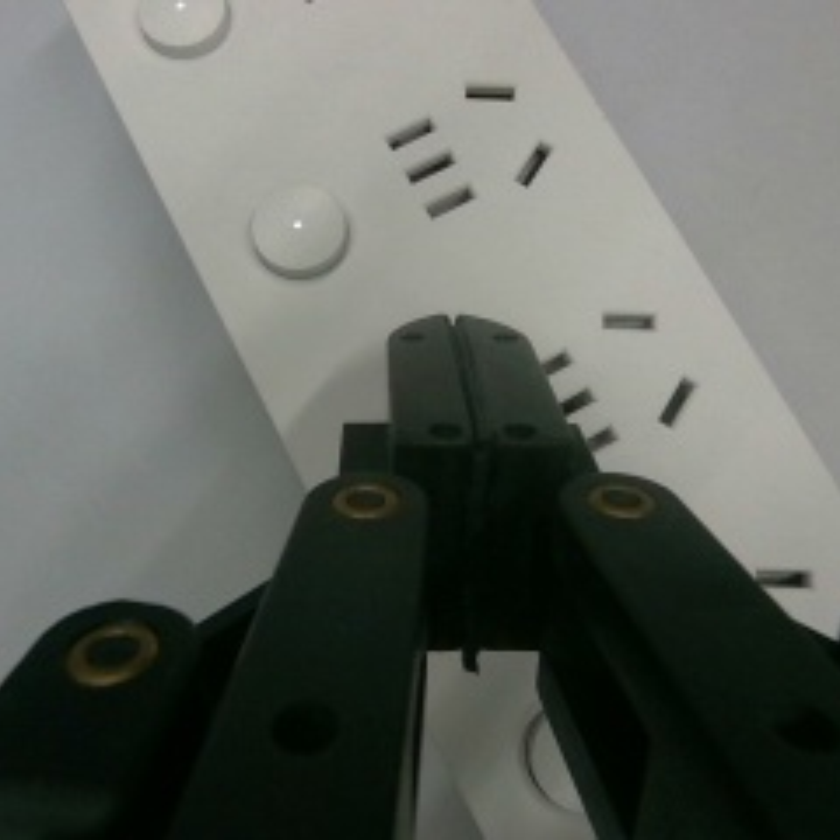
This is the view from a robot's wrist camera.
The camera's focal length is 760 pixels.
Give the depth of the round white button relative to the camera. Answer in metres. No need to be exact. 0.11 metres
